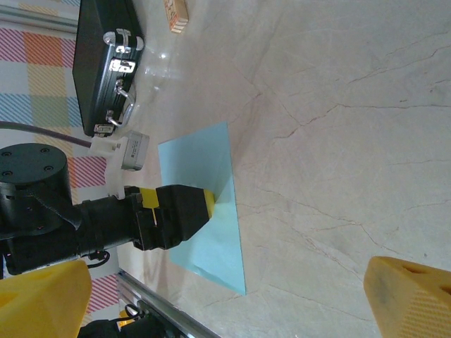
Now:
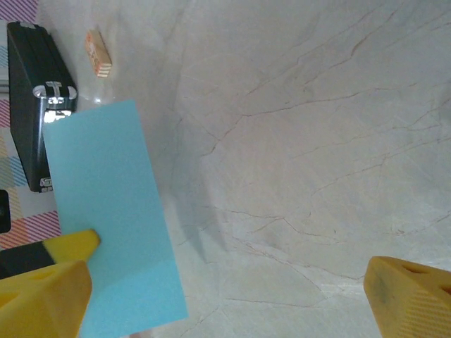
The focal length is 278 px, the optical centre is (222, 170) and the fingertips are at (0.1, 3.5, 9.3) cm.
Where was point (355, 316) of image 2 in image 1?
out of view
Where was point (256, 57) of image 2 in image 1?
[376, 40]
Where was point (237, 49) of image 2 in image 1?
[351, 26]
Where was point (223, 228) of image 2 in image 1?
[283, 217]
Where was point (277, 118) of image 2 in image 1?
[384, 116]
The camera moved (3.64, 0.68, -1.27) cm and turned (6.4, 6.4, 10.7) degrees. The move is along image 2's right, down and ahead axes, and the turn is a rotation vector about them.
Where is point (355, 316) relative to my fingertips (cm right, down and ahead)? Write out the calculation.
Same point in image 1: out of view, so can't triangulate
Estimated depth ≈ 18.2 cm
Right of the camera ≈ 8.8 cm
Down from the camera ≈ 9.7 cm
From the fingertips = (right, down, depth) - fingertips = (8.8, 9.7, 18.2) - (0.1, 3.5, 9.3) = (8.7, 6.2, 8.9) cm
Between the fingers? no
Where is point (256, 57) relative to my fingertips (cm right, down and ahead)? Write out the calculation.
Same point in image 1: (376, 40)
Lens distortion: small
With the camera's turn undone = (376, 40) rotated by (-6.4, -6.4, -10.7) degrees = (311, 60)
Shift in x = 311 - 256 = 55 px
Pixels from centre = 311 - 222 = 89 px
Depth = (focal length · move right - pixels from centre · move ahead) / shift = (278 · 3.64 - 89 · (-1.27)) / 55 = (1011.92 - (-113.03)) / 55 = 1124.95 / 55 = 20.5 cm
Right of the camera = (x - centre x) · depth / focal length = (256 - 222) · 20.5 / 278 = 2.5 cm
Down from the camera = (y - centre y) · depth / focal length = (57 - 170) · 20.5 / 278 = -8.3 cm
From the fingertips = (right, down, depth) - fingertips = (2.5, -8.3, 20.5) - (0.1, 3.5, 9.3) = (2.4, -11.8, 11.2) cm
Between the fingers? no
